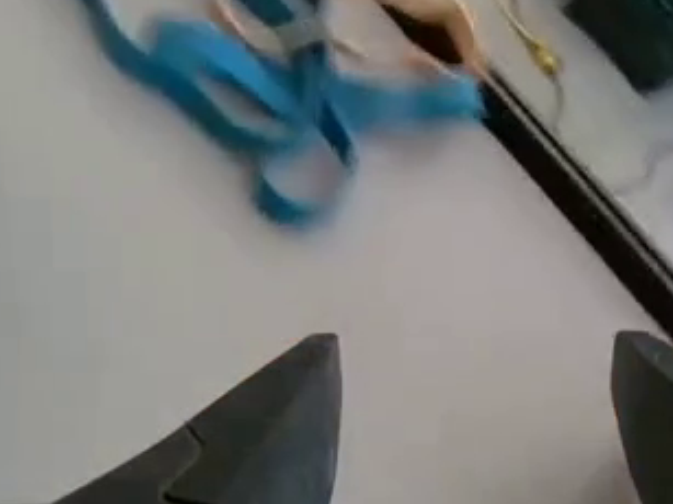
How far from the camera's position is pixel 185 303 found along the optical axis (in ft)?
0.819

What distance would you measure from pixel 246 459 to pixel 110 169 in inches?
8.43

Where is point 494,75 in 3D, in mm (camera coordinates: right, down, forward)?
(87, -96, 383)

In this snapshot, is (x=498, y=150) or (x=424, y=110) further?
(x=498, y=150)

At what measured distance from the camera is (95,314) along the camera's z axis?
0.767ft

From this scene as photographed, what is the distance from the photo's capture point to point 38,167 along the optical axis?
0.829ft

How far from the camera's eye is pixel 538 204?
0.369 meters

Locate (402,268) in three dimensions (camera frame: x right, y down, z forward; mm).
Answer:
(29, 7, 303)

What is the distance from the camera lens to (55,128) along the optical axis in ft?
0.867

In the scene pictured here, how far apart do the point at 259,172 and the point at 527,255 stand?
0.140 m

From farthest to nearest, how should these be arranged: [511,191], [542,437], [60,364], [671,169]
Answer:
[671,169], [511,191], [542,437], [60,364]

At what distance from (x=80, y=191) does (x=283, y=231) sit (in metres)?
0.075

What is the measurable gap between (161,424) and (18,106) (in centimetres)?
12.4

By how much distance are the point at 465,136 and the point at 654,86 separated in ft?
8.217

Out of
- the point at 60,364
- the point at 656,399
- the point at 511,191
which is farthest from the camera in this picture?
the point at 511,191

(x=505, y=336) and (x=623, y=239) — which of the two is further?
(x=623, y=239)

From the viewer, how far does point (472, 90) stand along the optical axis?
1.117 ft

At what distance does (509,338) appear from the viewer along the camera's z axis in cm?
31.0

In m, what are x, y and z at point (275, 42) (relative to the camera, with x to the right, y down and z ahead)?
(-0.028, -0.097, 0.337)

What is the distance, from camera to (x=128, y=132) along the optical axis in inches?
10.92

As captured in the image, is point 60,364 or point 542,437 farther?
point 542,437

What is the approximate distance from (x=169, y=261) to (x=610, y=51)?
270.4 cm

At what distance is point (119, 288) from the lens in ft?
0.795
